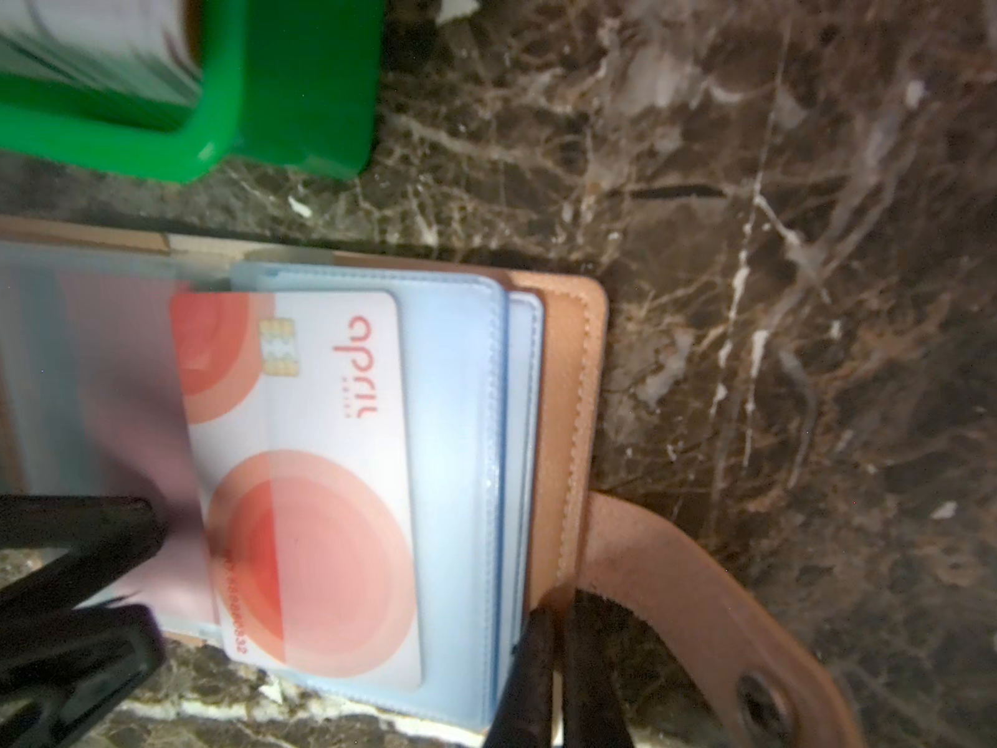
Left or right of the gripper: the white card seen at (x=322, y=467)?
left
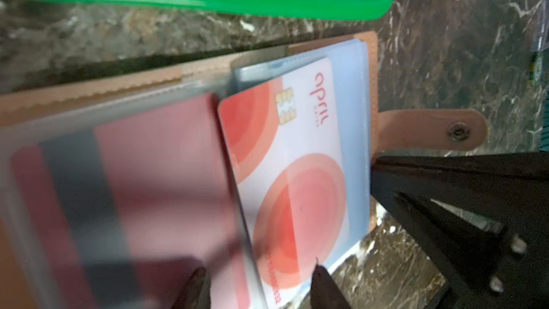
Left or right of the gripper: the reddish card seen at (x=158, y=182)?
left
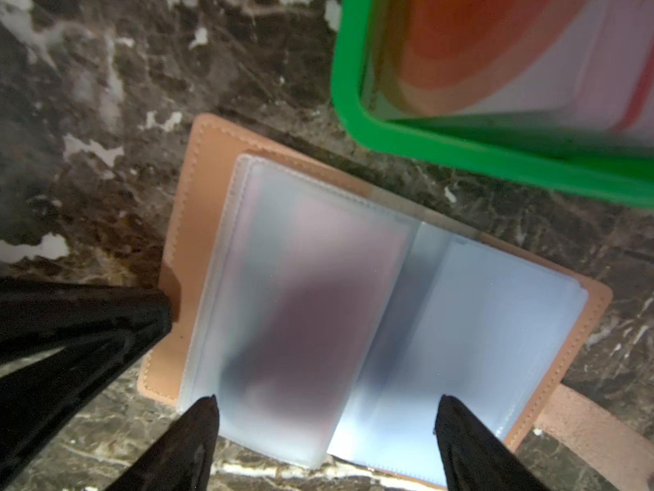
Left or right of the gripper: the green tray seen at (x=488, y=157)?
right
